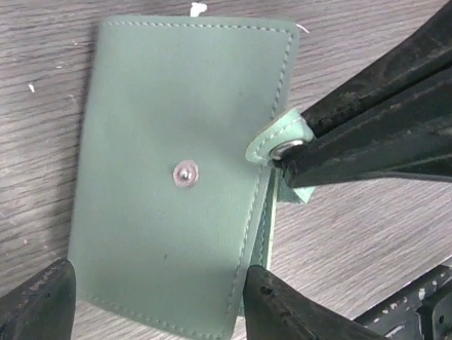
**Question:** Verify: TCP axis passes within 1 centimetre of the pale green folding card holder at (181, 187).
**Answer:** no

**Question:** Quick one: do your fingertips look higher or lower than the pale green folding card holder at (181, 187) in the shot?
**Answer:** lower

